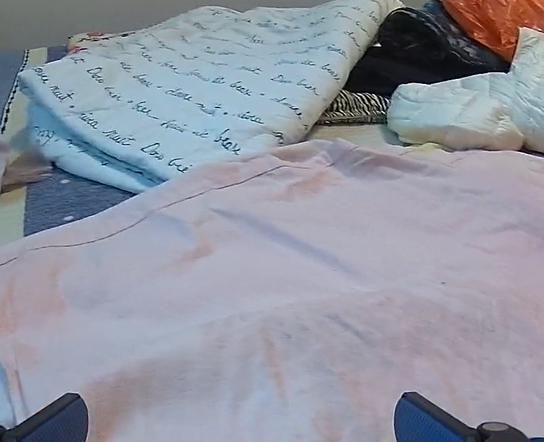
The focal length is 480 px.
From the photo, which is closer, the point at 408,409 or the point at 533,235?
the point at 408,409

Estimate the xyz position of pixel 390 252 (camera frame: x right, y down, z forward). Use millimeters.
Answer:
(98, 25, 383)

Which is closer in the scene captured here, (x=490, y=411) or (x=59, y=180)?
(x=490, y=411)

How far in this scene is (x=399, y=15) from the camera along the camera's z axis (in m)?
0.828

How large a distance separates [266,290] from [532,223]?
0.310 m

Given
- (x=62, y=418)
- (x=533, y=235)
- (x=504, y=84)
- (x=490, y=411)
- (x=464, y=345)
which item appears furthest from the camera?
(x=504, y=84)

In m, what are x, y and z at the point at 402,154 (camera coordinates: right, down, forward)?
(0.149, -0.078, 0.525)

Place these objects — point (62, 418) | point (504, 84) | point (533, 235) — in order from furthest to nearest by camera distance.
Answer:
point (504, 84)
point (533, 235)
point (62, 418)

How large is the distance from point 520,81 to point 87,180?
26.09 inches

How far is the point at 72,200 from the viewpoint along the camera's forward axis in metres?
0.469

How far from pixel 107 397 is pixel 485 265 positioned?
0.310 m

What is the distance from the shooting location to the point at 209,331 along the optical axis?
0.258m

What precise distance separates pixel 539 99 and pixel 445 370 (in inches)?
22.64

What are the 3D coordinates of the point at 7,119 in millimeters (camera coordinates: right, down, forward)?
(-429, -179, 680)

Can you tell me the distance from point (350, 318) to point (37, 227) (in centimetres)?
31.4

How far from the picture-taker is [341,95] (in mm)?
764

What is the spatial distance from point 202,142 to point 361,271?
254 millimetres

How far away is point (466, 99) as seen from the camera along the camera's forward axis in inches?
26.17

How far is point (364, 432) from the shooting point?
0.746 ft

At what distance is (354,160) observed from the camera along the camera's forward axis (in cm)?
51.2

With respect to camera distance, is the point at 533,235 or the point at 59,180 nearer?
the point at 533,235

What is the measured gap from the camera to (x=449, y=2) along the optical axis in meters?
0.887

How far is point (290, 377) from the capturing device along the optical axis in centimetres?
24.6
